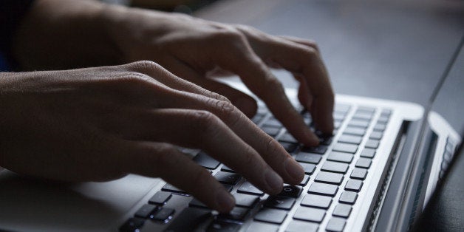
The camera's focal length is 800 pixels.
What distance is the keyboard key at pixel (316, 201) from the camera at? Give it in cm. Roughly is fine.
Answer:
42 cm
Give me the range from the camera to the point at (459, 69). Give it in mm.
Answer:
506 mm
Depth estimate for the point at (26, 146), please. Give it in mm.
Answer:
423 mm
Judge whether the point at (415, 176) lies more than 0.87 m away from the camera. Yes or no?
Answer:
no
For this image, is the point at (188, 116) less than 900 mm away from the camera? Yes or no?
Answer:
yes
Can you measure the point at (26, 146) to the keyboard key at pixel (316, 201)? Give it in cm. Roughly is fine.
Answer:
16 cm
